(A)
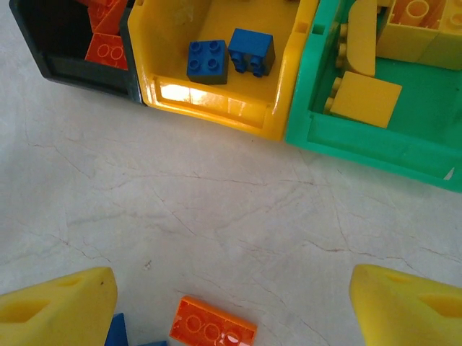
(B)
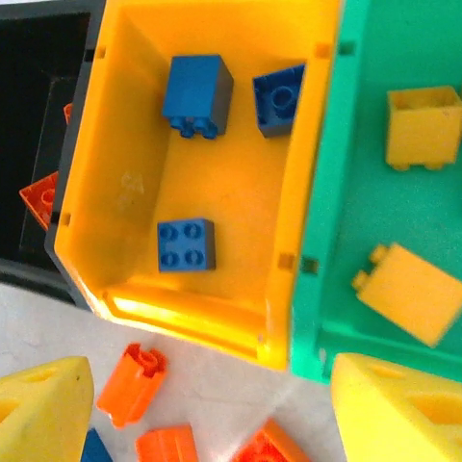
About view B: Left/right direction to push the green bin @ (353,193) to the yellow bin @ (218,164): left.
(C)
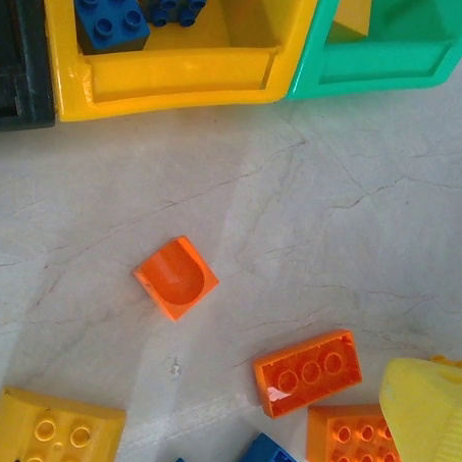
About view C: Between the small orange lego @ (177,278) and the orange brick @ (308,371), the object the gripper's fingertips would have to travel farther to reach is the orange brick.
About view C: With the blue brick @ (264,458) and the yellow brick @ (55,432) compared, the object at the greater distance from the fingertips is the blue brick.
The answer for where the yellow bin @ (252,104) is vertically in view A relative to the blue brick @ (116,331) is up.
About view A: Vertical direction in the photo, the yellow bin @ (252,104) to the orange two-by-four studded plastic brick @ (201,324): down.
